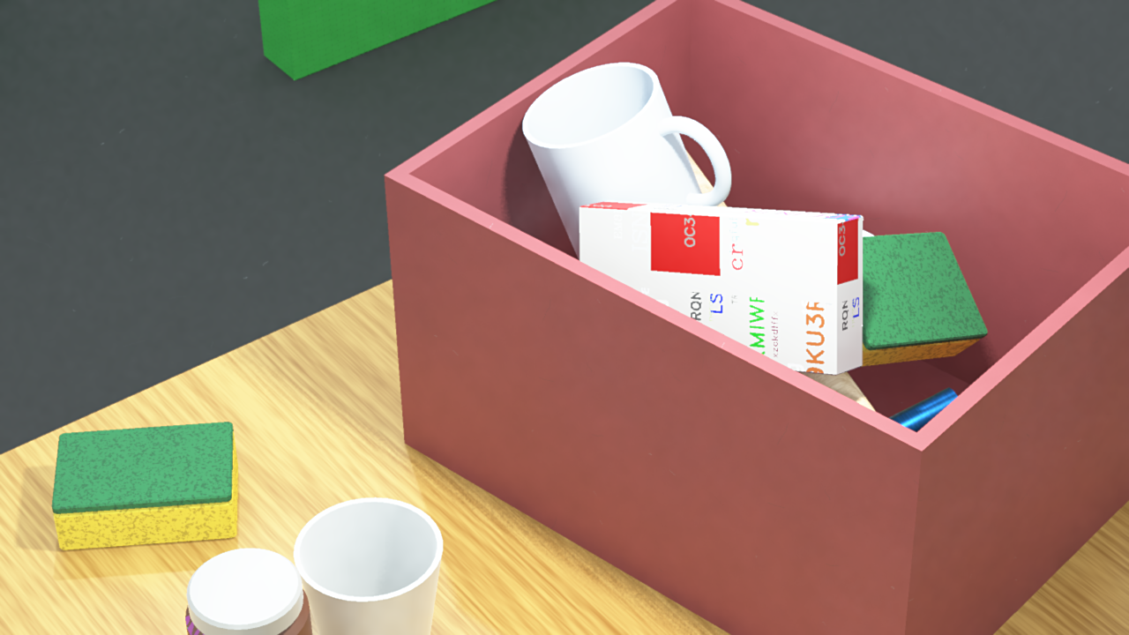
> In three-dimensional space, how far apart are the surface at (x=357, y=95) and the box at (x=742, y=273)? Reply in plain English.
The 3D distance between the surface at (x=357, y=95) and the box at (x=742, y=273) comes to 2.05 metres.
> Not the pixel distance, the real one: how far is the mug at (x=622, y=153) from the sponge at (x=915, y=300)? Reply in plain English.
From the mug at (x=622, y=153) to the sponge at (x=915, y=300) it is 0.20 metres.
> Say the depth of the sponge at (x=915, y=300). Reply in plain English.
The sponge at (x=915, y=300) appears at a camera distance of 1.57 metres.
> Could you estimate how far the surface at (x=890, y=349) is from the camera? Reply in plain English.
In this image, the depth of the surface at (x=890, y=349) is roughly 1.55 metres.
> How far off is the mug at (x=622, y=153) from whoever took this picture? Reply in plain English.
The mug at (x=622, y=153) appears at a camera distance of 1.58 metres.
